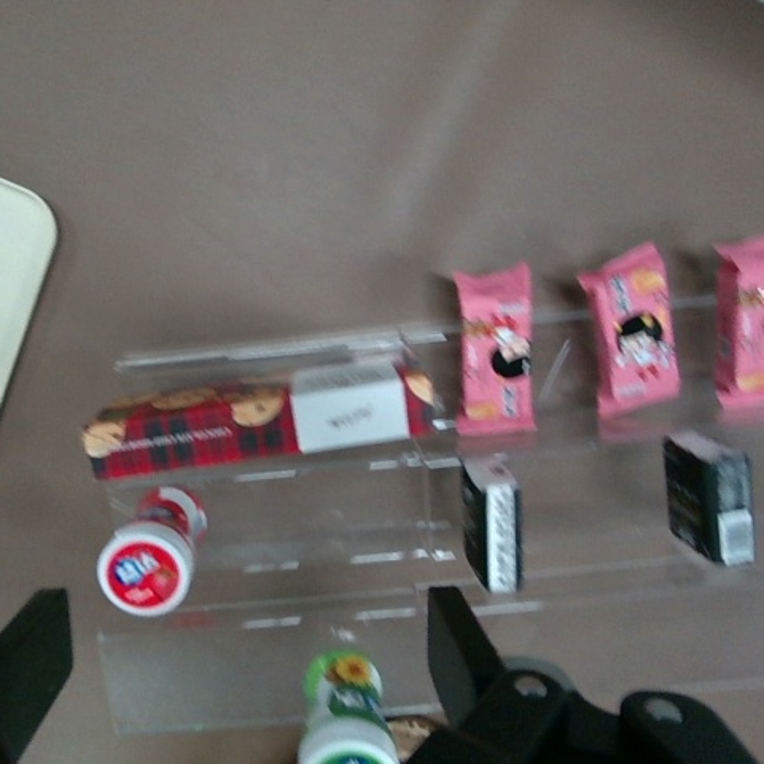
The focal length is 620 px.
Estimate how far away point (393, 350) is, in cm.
50.0
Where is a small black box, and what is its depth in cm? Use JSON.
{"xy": [705, 470], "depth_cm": 38.3}
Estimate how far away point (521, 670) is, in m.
0.100
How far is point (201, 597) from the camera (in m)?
0.551
